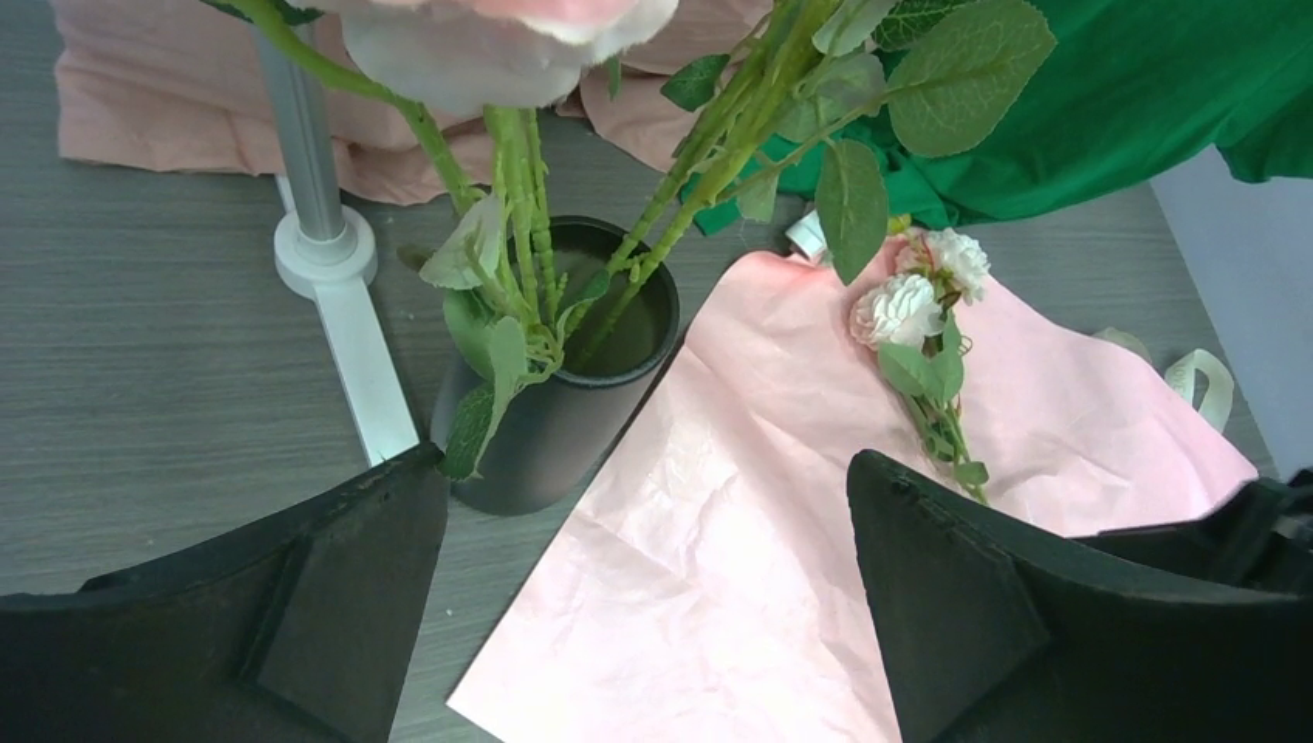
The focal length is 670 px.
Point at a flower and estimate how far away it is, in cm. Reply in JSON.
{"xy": [895, 316], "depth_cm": 51.5}
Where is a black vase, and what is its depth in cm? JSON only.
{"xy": [567, 418], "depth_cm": 26.0}
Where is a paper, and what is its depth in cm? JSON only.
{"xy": [686, 633], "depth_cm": 42.5}
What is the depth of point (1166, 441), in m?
0.60
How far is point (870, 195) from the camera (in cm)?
18.8
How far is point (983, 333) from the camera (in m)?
0.60
